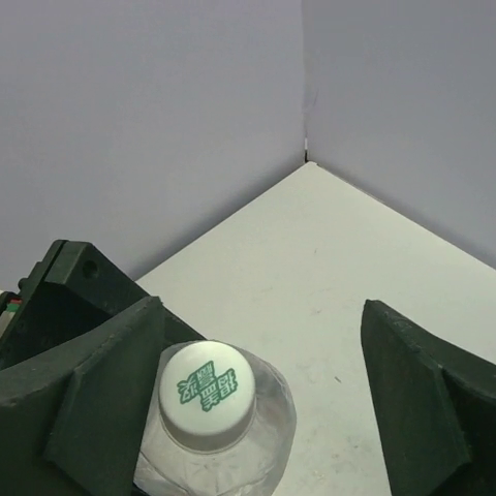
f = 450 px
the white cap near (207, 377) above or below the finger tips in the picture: below
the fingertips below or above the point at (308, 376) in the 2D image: above
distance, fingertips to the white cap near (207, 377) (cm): 3
